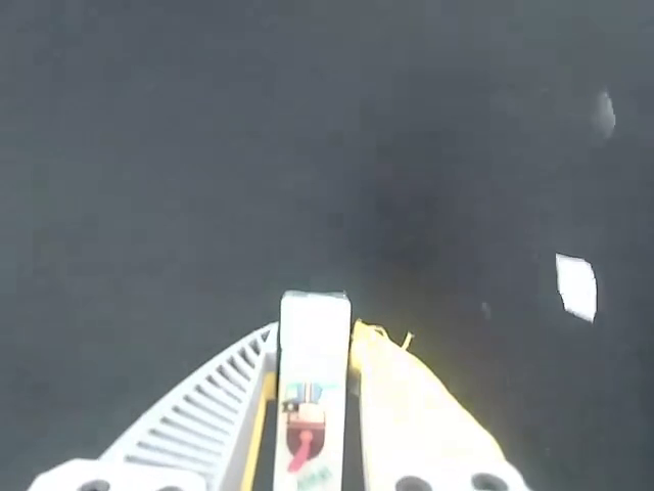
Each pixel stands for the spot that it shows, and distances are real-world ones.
Point <244, 266> and point <547, 187> are 196 mm apart.
The direct distance between point <561, 282> and point <542, 470> works out to 108 mm.
Point <547, 187> lies at roughly 295 mm from the camera.
Looking through the camera, point <26, 236> is about 242 mm away.
The distance between the lens and point <561, 282> is 285 mm.
